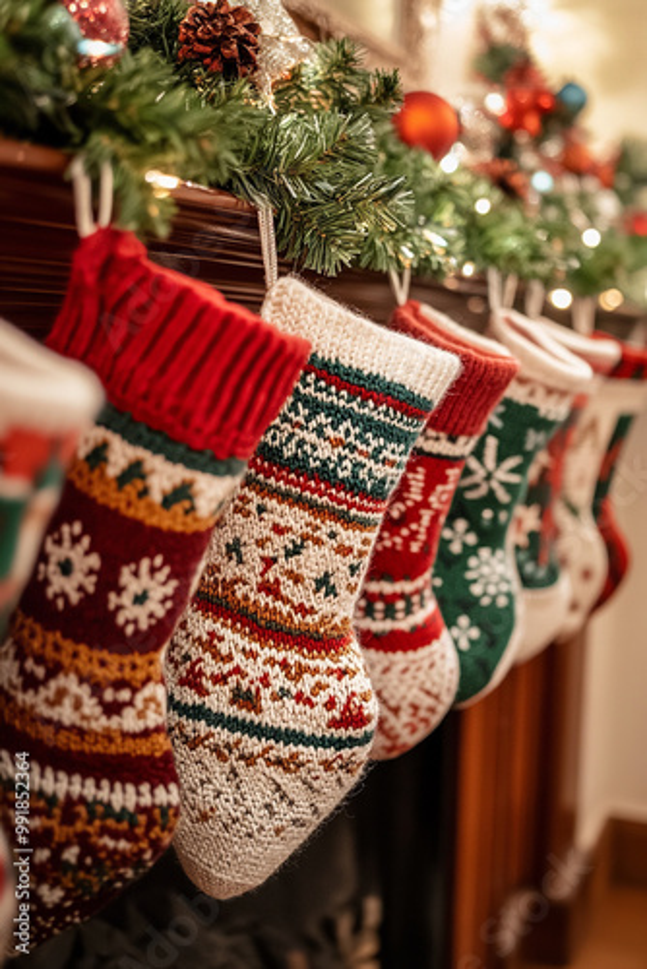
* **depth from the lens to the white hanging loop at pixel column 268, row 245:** 112.4 cm
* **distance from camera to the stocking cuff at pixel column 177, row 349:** 93.6 cm
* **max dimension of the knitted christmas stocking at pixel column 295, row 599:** 45.3 cm
